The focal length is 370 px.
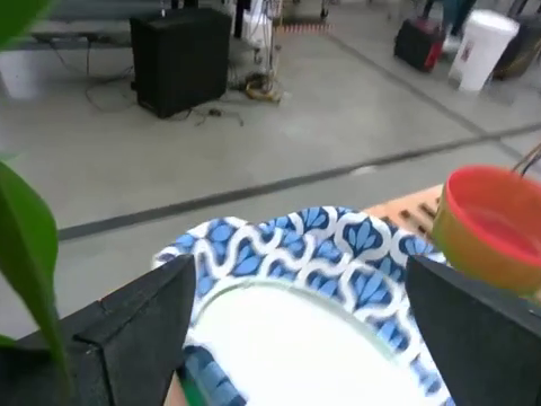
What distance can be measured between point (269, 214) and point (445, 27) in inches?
124.06

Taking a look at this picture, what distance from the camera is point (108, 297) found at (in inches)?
2.95

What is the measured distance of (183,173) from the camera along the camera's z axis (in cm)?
191.4

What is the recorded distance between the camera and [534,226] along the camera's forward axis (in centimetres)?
32.2

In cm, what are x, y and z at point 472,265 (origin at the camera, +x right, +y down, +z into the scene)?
(15.8, 4.9, 28.4)

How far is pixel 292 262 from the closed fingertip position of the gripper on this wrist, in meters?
0.145

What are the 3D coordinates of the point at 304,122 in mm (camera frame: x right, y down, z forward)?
(234, -551, 2510)

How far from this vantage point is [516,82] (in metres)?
3.741

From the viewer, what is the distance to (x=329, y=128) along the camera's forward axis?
2.507 metres

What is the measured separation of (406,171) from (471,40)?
76.37 inches

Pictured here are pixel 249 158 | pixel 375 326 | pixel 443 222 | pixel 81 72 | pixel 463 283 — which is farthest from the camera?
pixel 81 72

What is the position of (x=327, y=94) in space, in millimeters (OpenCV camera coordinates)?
(447, -856, 2885)

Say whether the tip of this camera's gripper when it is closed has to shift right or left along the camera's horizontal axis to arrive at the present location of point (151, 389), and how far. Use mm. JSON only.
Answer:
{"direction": "left", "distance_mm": 35}

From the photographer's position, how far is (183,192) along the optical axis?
1809mm

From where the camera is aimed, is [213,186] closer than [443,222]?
No

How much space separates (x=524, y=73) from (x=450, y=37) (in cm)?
96.8

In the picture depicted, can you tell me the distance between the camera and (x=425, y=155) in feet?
7.930

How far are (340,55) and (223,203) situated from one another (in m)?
2.471

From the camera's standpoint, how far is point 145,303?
0.239 feet

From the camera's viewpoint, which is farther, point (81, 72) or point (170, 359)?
point (81, 72)

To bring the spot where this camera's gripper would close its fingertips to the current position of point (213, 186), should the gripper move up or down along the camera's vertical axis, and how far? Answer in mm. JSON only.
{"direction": "up", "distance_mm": 103}

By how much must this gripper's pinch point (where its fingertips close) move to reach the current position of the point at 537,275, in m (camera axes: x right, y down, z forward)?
(0.184, 0.033, 0.154)

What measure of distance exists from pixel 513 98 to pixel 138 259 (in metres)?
3.613

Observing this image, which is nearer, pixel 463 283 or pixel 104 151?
pixel 463 283

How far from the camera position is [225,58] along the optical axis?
2.403m

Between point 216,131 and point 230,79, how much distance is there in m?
0.744

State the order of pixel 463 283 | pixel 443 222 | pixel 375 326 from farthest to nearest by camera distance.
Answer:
pixel 443 222
pixel 375 326
pixel 463 283
